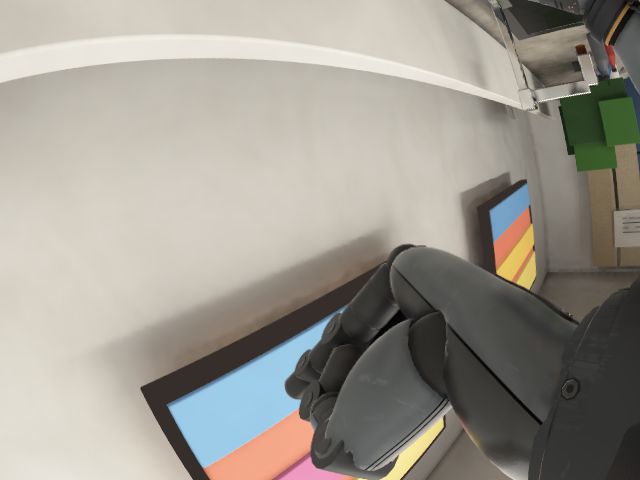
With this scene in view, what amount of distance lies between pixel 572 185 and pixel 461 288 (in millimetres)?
4107

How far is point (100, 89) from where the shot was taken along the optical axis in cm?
55.1

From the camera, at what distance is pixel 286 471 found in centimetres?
65.5

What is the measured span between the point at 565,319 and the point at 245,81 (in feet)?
2.937

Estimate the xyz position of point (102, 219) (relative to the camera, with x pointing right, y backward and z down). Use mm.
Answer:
(-438, -568, -41)

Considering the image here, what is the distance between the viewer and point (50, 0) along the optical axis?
172mm

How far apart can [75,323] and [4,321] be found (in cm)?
15.7

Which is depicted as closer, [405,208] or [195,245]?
[195,245]

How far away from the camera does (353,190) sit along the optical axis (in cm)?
105.9

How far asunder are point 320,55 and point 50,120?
0.549m

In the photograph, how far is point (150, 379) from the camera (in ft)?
2.011

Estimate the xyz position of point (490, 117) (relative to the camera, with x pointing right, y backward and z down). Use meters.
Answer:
(1.269, -2.127, -0.912)

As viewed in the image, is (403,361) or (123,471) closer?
(403,361)

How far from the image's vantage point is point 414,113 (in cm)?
135.3

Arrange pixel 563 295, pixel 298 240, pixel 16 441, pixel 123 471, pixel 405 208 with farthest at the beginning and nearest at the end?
pixel 563 295
pixel 405 208
pixel 298 240
pixel 123 471
pixel 16 441

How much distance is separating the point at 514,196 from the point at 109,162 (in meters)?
2.127

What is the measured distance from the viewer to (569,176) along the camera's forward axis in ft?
9.778

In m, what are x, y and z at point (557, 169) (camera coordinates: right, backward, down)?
(2.727, -3.068, -0.809)

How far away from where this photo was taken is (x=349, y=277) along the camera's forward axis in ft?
3.388

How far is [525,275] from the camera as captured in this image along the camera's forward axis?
202.1cm

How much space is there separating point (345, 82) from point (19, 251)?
106.4cm

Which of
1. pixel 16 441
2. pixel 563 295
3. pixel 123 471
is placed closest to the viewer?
pixel 16 441
